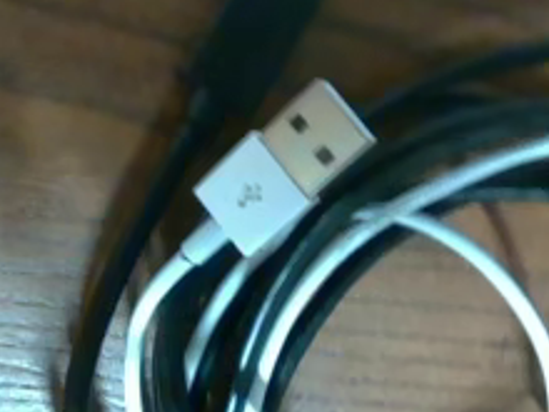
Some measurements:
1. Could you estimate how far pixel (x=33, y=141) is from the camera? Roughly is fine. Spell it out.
Fourteen centimetres
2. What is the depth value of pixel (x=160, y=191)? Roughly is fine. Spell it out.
Fourteen centimetres
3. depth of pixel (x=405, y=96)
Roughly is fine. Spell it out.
Fifteen centimetres
